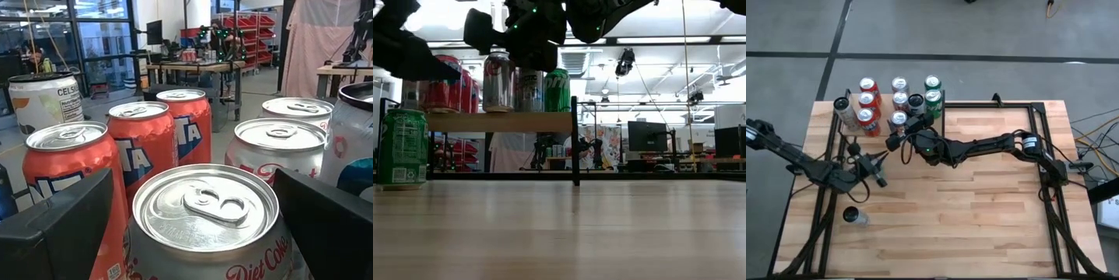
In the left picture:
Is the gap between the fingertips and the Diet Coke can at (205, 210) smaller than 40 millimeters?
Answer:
yes
